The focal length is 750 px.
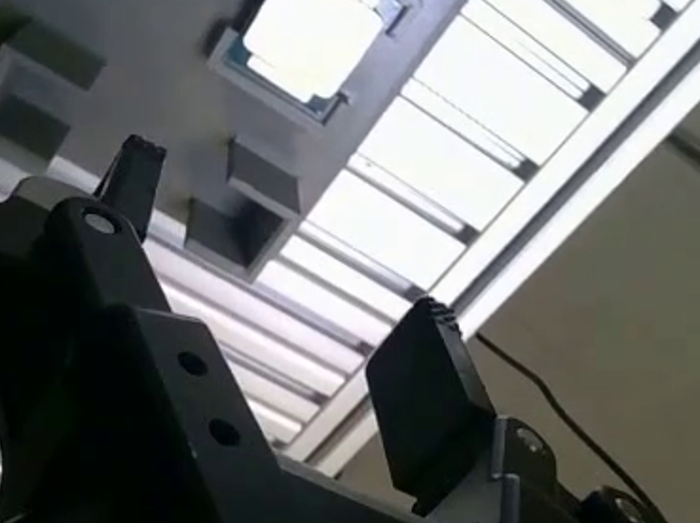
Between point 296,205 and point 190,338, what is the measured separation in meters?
0.216

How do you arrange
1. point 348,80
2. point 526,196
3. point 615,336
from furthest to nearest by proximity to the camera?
point 615,336
point 526,196
point 348,80

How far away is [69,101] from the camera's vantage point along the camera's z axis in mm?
298

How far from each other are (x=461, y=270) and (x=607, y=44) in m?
0.117

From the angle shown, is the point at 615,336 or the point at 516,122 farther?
the point at 615,336

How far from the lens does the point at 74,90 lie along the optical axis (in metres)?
0.260

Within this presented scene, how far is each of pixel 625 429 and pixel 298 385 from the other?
126.4 centimetres

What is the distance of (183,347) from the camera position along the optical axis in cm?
8.4

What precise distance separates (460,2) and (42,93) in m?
0.170

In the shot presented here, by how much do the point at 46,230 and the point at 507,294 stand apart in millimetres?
301

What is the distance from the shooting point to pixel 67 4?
0.919 feet

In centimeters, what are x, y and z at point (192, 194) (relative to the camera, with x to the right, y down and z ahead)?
(-7.0, -3.0, 32.6)

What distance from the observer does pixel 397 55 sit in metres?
0.304

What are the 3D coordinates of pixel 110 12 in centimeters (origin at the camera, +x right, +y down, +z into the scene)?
(-9.3, -9.7, 28.3)

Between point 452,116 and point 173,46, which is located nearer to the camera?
point 173,46

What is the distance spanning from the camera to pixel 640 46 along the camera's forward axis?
0.326m

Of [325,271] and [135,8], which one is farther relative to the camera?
[325,271]

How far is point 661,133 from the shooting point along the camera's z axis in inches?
13.51

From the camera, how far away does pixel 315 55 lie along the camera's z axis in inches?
11.32

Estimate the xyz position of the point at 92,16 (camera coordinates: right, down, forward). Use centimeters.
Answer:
(-10.0, -9.6, 28.3)

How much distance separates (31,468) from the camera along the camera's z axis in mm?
87

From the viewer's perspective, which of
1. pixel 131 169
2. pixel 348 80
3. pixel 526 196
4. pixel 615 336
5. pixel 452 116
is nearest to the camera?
pixel 131 169

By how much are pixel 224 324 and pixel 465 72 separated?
0.164 metres
